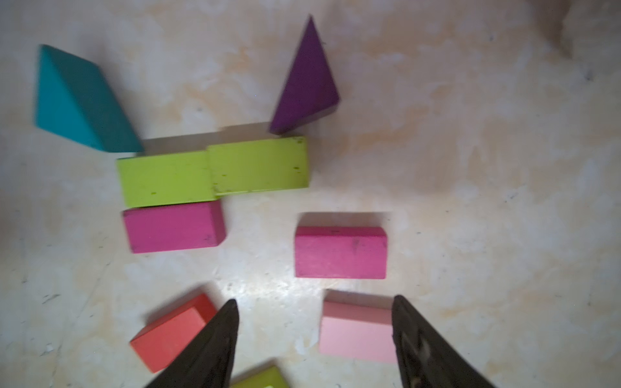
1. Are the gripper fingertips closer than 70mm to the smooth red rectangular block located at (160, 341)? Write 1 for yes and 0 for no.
0
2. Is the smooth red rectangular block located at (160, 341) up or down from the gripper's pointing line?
down
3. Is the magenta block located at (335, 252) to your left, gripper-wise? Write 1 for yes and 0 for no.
0
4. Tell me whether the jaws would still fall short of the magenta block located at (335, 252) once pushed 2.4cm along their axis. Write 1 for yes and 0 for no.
1
